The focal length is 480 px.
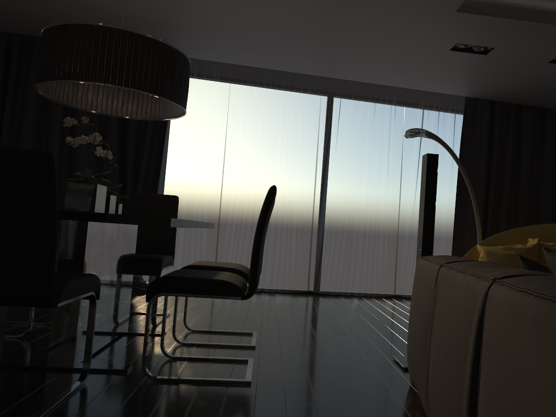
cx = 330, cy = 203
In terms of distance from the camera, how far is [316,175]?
5.80 m

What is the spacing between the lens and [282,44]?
453cm

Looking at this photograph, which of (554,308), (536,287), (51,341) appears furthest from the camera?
(51,341)

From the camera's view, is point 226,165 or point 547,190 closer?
point 226,165

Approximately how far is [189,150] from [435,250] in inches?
127

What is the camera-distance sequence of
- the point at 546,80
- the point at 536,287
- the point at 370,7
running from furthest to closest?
the point at 546,80
the point at 370,7
the point at 536,287

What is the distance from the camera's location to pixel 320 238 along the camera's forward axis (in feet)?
18.9

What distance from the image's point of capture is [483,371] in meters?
1.13

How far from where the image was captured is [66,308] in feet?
7.54

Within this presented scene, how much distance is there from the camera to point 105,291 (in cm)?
266

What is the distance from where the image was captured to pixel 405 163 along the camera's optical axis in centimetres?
605

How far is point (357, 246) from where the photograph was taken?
232 inches

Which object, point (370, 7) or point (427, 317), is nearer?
point (427, 317)

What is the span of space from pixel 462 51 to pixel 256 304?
10.2 feet

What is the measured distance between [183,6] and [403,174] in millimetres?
3255

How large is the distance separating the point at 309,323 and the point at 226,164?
2433mm

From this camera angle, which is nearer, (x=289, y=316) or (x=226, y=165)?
(x=289, y=316)

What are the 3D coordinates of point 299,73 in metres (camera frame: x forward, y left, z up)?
(5.32, 0.34, 1.46)

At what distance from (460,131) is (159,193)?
3814mm

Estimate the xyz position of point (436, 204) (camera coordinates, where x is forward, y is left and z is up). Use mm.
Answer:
(6125, -1356, -9)

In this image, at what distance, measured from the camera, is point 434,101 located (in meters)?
6.19

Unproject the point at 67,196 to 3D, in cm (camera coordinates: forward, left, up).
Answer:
(239, 132, 3)

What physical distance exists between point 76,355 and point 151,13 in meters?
2.95
